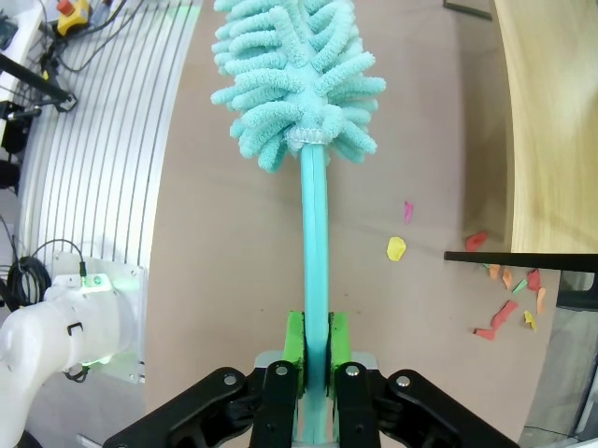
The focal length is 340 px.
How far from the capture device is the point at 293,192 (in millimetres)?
427

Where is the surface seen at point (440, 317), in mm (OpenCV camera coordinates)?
(181, 102, 379)

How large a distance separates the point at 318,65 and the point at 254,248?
1.085 feet

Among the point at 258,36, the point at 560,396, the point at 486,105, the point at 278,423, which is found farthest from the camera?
the point at 560,396

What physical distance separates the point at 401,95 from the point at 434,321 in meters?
0.28

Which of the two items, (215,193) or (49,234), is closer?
(215,193)

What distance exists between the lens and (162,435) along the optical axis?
0.08 meters

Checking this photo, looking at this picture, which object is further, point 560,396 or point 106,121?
point 560,396

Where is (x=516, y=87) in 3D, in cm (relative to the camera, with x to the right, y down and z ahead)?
(18.6, -12.1, 22.1)

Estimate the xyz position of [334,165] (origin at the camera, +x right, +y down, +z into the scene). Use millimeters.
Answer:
(54, -85, 415)

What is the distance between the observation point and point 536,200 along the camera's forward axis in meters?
0.22

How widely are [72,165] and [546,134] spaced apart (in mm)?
828

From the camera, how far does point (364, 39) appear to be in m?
0.41

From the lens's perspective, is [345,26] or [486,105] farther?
[486,105]

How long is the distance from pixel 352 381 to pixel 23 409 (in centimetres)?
42.4

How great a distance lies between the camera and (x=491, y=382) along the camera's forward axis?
14.08 inches

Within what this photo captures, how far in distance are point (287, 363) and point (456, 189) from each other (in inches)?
13.85

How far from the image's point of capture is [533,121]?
218mm

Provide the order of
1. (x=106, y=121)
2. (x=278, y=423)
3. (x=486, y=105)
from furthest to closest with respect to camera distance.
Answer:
(x=106, y=121) > (x=486, y=105) > (x=278, y=423)

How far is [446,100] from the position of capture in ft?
1.26

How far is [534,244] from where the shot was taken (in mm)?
216

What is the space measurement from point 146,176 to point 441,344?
590 millimetres

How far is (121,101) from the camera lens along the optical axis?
628 mm
